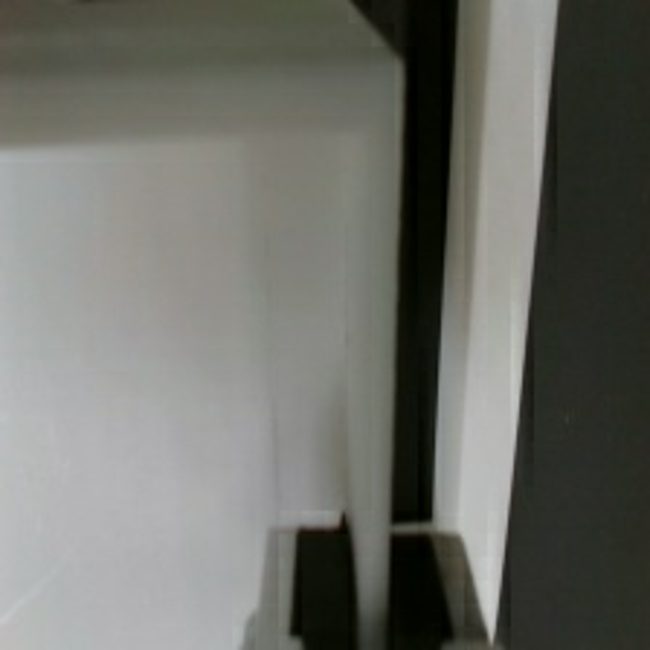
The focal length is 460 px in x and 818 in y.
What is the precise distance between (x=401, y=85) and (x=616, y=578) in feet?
0.594

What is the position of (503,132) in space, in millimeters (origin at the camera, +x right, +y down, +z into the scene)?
(57, -35, 152)

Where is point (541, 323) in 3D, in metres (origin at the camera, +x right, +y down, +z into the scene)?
(0.088, 0.001, 0.192)

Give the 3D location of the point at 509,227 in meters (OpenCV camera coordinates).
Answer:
(0.062, -0.018, 0.159)

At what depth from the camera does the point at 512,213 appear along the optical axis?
15.8cm

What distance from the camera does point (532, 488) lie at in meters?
0.212

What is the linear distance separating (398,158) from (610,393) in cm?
12.2

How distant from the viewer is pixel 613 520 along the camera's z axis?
0.220 m

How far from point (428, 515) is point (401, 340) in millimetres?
60

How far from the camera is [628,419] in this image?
207 millimetres

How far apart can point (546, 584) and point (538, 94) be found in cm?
14.2

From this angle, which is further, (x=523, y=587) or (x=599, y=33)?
(x=523, y=587)

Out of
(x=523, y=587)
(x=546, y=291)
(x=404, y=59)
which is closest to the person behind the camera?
(x=404, y=59)

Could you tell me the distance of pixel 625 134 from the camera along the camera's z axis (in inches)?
6.98

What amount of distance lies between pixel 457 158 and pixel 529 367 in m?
0.065

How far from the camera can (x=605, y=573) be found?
227 millimetres

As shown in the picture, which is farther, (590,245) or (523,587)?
(523,587)

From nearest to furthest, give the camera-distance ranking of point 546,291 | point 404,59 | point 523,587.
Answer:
point 404,59, point 546,291, point 523,587

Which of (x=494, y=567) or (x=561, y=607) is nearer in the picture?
(x=494, y=567)

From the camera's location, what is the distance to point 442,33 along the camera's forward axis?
0.163m

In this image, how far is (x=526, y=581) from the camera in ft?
0.736

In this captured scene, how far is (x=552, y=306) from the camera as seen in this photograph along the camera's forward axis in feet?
0.627
